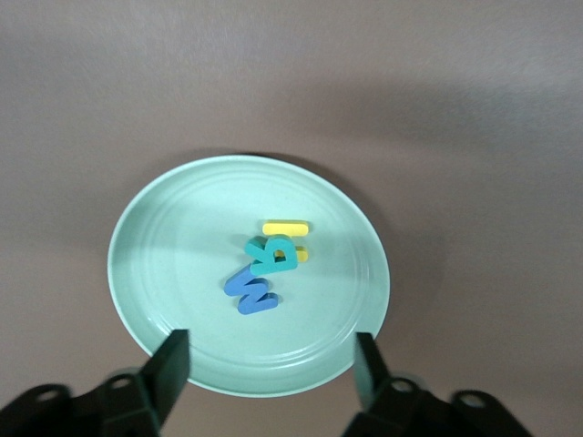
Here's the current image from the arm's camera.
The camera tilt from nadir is 22 degrees.
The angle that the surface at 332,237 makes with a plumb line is 78 degrees.
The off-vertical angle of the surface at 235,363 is 68 degrees.
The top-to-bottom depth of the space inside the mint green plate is 2 cm.
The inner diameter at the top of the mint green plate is 19 cm.
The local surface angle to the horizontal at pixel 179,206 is 16 degrees.
